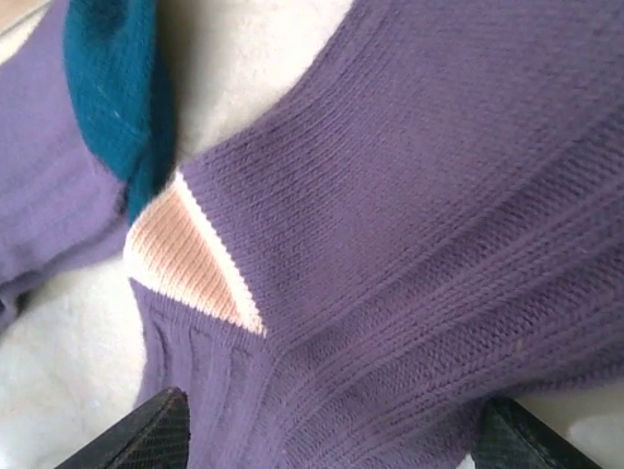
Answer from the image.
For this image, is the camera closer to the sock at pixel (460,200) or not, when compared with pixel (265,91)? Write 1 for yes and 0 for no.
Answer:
1
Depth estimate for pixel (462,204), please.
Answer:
3.3 inches
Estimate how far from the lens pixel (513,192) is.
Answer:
3.0 inches
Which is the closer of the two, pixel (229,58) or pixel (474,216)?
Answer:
pixel (474,216)
